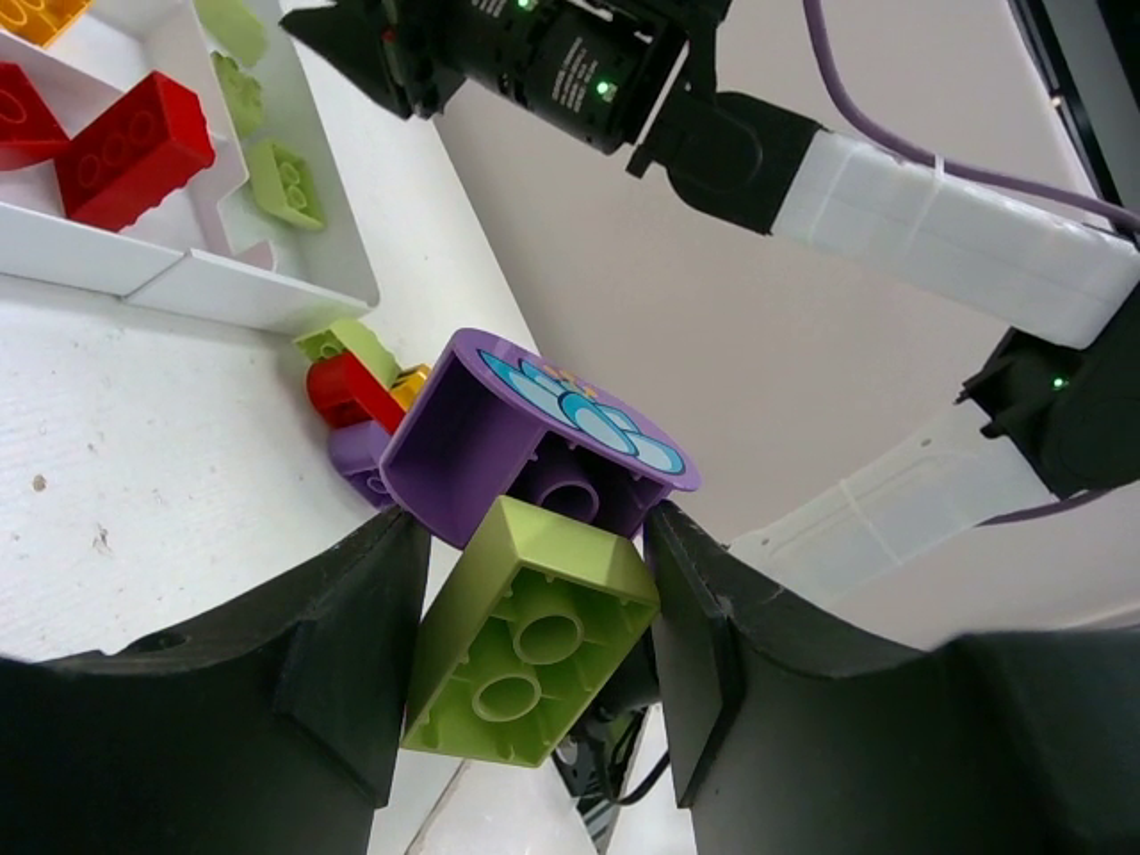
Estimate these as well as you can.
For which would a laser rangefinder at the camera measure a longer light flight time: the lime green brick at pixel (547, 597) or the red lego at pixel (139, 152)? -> The red lego
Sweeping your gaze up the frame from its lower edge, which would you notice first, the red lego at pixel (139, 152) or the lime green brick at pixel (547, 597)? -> The lime green brick
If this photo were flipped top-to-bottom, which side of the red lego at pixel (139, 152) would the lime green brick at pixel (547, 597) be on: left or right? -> Right
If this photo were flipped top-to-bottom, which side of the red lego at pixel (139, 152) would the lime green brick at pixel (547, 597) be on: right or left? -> Right
